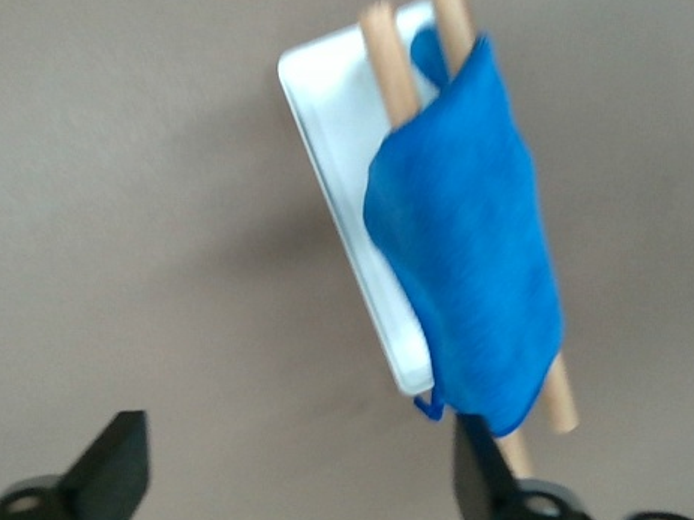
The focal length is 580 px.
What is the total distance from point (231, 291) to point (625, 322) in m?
0.28

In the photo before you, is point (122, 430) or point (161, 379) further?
point (161, 379)

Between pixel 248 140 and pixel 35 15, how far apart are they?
0.445 ft

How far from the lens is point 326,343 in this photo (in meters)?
0.39

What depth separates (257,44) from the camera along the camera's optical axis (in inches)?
13.27

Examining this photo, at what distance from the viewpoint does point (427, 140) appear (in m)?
0.23

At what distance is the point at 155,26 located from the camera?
0.33 meters

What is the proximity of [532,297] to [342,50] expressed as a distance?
0.18 meters

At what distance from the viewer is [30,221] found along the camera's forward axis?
13.41 inches

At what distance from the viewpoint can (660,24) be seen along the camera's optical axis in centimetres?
37.5

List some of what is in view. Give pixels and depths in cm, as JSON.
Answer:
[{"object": "rods", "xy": [378, 42], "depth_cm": 22.2}, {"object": "towel", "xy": [466, 245], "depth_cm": 24.6}]

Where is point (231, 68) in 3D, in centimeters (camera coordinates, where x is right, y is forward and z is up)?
(-6.8, 33.8, 11.4)

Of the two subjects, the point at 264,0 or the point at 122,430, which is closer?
the point at 122,430

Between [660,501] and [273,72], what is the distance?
442mm

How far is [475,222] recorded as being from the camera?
0.24 meters

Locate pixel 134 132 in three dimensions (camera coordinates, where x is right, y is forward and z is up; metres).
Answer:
(-0.126, 0.338, 0.076)

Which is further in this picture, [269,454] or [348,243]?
[269,454]

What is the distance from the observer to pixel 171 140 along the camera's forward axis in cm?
34.3
